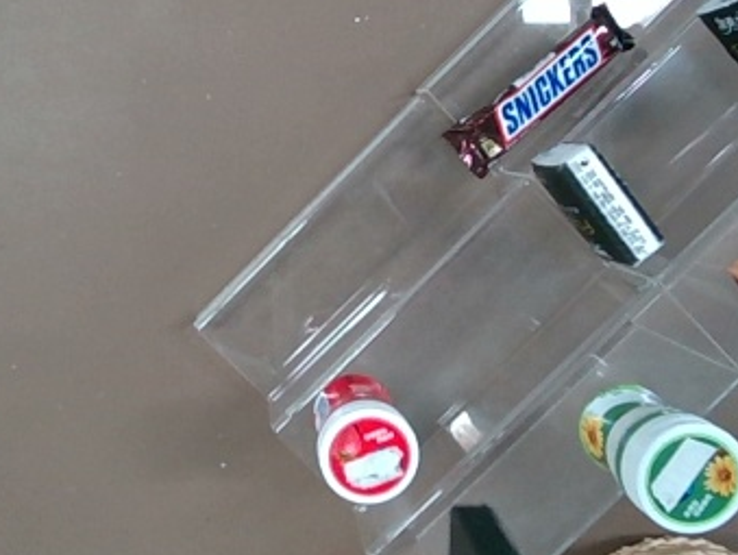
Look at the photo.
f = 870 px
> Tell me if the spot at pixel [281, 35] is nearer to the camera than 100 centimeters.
yep
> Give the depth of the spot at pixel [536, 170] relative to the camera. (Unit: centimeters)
~50.2 centimeters
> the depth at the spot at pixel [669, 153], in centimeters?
~63.5 centimeters
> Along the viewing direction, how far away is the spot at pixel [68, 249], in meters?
~0.599 meters
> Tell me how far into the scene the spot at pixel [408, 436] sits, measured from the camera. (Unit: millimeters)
~428 millimeters
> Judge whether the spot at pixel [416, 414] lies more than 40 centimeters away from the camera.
yep
